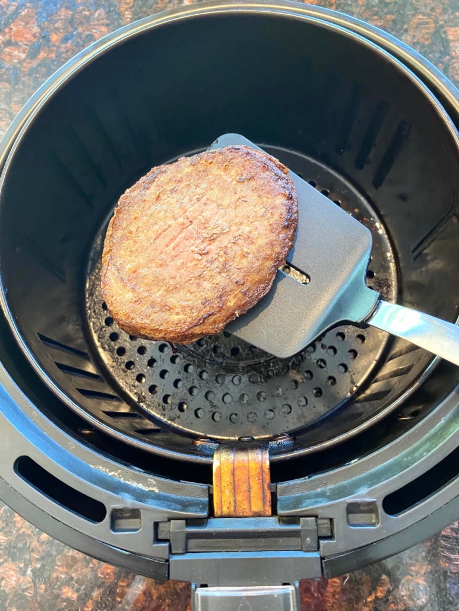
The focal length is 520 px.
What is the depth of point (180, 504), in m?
0.21
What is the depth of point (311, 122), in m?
0.33
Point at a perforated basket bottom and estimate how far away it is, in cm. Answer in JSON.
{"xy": [240, 367], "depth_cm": 31.6}
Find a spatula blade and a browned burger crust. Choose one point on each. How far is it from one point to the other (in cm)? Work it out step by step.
Spatula blade: pixel (325, 269), depth: about 27.1 cm
Browned burger crust: pixel (198, 243), depth: about 25.9 cm
Offset in the image plane: about 6.7 cm
Depth offset = 27.1 - 25.9 = 1.2 cm
Distance = sqrt(offset in the image plane^2 + depth offset^2) = sqrt(6.7^2 + 1.2^2) = 6.8 cm
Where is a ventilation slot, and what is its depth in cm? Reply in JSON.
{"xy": [60, 490], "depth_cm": 22.9}
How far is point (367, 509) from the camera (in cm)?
21.1
